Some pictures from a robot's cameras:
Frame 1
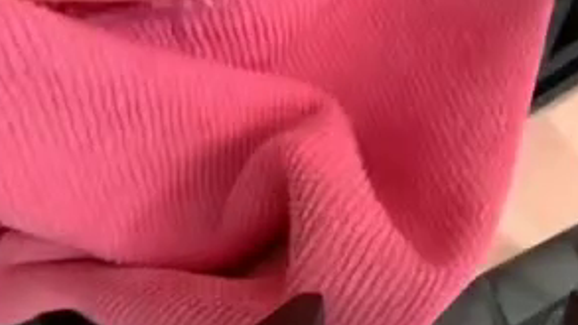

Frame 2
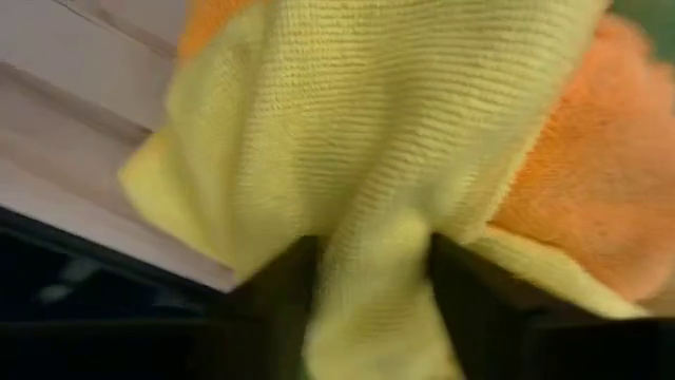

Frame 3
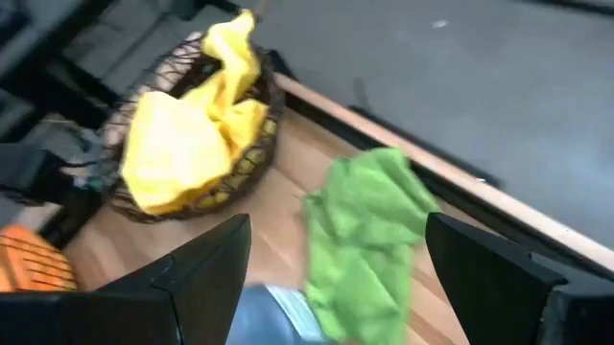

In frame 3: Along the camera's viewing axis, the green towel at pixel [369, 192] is 380 millimeters out.
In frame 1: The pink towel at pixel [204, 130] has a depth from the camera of 141 millimeters.
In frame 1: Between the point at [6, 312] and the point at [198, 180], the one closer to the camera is the point at [198, 180].
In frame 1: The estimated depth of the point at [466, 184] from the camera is 135 millimeters.
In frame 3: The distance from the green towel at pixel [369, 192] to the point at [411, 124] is 1139 millimeters.
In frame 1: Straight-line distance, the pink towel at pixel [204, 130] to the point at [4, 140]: 37 millimeters.
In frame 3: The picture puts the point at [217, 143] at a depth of 402 millimeters.
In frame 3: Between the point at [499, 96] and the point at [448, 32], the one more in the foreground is the point at [499, 96].
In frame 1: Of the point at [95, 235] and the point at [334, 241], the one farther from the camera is the point at [95, 235].
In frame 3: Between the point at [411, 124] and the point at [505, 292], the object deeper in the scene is the point at [411, 124].
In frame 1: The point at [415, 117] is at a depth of 145 millimeters.
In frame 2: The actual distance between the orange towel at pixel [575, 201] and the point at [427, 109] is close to 63 millimeters.
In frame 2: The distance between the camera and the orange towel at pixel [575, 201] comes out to 105 millimeters.
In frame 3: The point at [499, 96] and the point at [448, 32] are 468 millimeters apart.
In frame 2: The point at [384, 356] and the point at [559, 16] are 107 millimeters apart.
